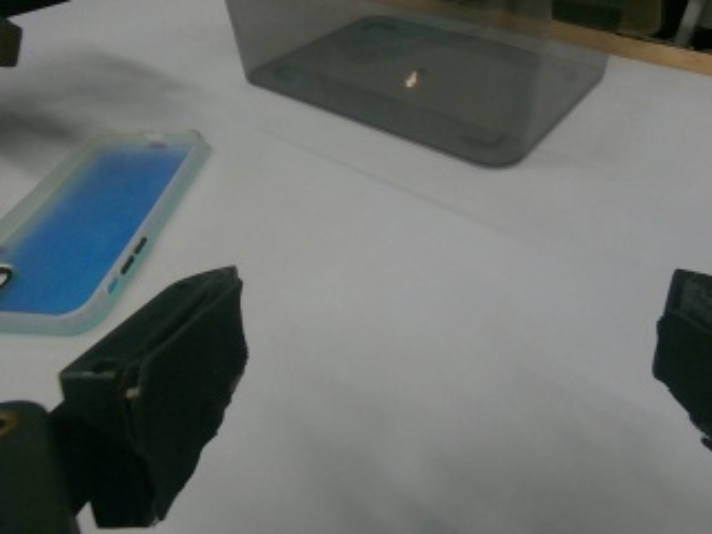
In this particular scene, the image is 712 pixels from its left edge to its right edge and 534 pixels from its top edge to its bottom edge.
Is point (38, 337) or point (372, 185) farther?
point (372, 185)

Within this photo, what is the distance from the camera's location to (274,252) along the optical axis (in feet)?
0.766

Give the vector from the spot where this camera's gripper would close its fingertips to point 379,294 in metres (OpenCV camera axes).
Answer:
(-0.008, 0.004, 0.098)

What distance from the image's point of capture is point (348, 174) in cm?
27.2

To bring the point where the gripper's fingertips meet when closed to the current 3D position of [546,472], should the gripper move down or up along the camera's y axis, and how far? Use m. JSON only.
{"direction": "down", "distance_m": 0.058}

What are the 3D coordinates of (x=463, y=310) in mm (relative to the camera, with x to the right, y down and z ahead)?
(45, 18, 199)

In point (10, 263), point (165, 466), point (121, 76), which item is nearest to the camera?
point (165, 466)

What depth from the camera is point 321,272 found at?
0.726 feet

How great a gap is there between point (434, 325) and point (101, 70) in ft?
1.171

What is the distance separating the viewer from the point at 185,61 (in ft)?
1.310

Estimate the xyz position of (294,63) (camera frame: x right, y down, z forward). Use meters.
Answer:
(-0.039, -0.132, 0.317)

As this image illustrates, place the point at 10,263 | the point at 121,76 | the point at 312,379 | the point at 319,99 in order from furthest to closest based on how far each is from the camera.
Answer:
the point at 121,76, the point at 319,99, the point at 10,263, the point at 312,379

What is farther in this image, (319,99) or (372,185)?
(319,99)

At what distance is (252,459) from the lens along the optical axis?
0.164 metres

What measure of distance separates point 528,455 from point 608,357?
5.3cm

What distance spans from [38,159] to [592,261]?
1.052 feet

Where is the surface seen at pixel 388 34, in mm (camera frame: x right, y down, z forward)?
(17, -123, 254)

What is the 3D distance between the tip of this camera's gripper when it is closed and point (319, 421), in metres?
0.082

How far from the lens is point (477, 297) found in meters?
0.202

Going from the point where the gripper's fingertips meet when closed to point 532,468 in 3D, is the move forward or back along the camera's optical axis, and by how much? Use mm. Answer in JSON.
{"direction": "forward", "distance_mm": 40}

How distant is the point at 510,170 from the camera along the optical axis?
0.263m

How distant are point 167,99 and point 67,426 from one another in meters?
0.336

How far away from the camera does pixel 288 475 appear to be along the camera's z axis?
0.159 meters

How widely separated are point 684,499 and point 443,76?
0.210 metres

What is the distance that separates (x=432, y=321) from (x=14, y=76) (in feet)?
1.299

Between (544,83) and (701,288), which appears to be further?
(544,83)

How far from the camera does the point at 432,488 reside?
0.151 m
